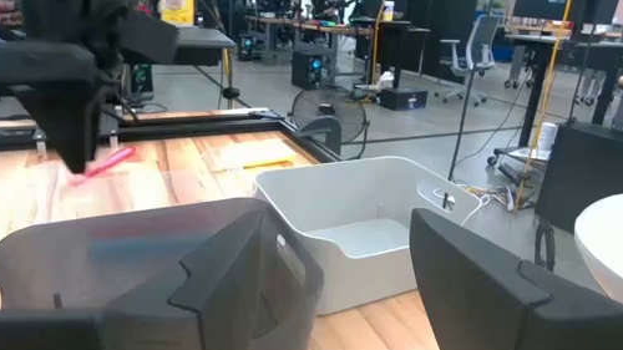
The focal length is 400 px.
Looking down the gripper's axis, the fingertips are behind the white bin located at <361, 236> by 12.2 inches.
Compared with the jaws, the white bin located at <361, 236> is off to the right.
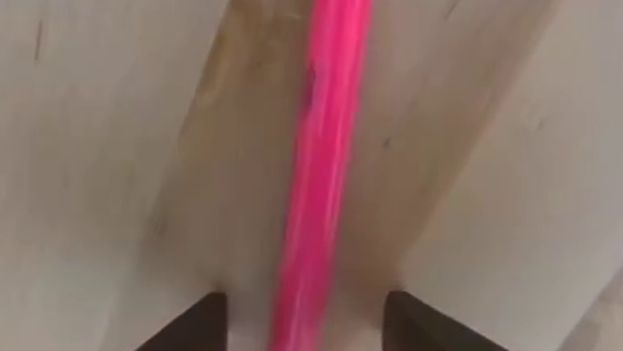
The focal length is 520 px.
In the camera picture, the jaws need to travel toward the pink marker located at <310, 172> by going up.
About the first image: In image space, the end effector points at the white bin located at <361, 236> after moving down.
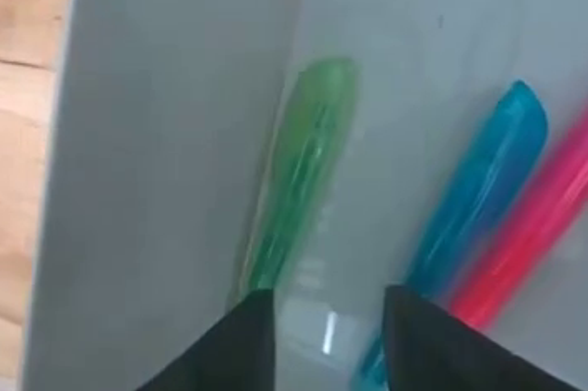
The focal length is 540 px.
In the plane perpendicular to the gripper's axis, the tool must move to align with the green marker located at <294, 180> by 0.3 inches to the left and 0.5 inches up.
